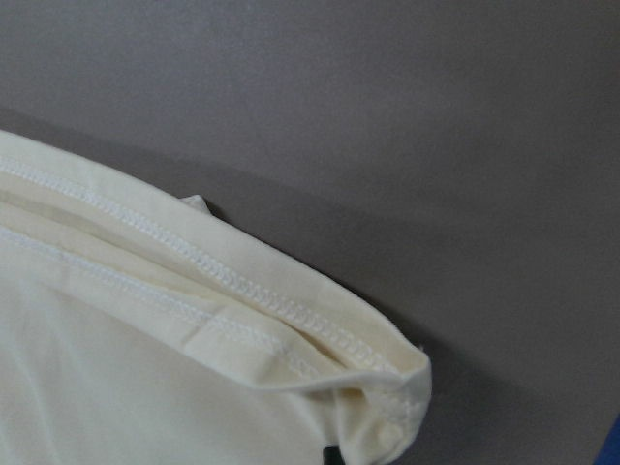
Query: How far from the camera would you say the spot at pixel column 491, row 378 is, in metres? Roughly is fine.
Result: 0.16
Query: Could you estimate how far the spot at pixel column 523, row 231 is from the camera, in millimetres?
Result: 154
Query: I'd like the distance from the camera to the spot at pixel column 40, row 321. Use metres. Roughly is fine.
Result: 0.22
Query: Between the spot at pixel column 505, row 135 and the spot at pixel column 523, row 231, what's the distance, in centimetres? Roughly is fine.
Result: 3
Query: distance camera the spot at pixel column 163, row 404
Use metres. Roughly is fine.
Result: 0.20
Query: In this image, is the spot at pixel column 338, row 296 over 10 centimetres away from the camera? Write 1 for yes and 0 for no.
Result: 1
